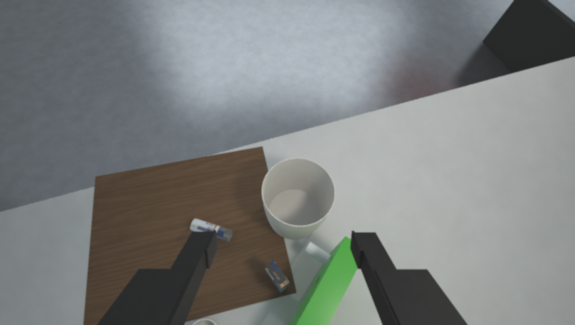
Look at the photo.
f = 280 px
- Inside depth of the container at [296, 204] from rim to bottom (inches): 4.3
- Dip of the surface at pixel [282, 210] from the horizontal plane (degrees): 0
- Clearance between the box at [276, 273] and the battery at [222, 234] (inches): 3.2
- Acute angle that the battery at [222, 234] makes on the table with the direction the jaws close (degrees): 17
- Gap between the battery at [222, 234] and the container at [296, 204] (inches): 2.5
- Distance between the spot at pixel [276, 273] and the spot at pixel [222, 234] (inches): 5.0
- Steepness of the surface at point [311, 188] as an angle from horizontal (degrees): 84
